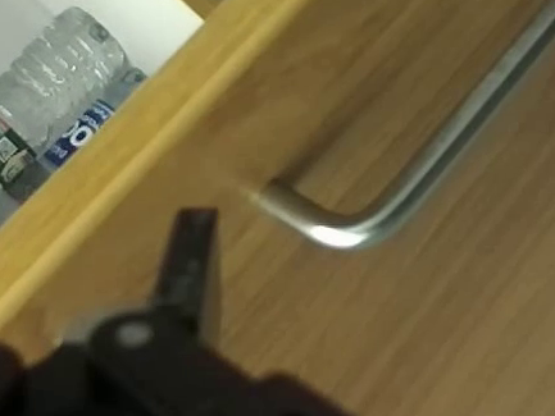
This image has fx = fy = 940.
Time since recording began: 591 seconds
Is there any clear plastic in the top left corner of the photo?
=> Yes, there is.
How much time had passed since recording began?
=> 591 seconds had passed since recording began.
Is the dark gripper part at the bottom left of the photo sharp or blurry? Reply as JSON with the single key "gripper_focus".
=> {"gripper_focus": "blurry"}
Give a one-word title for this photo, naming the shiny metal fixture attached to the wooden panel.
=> Handle
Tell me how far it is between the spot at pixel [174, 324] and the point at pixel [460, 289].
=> 19.4 centimetres
